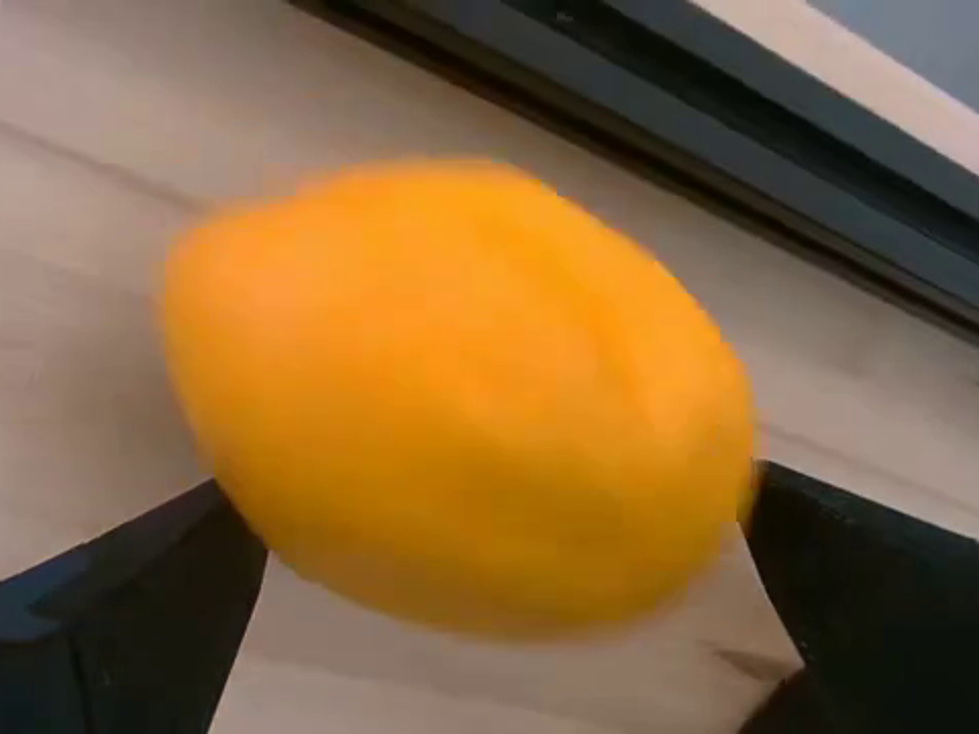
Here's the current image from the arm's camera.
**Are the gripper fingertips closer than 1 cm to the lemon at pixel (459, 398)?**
nope

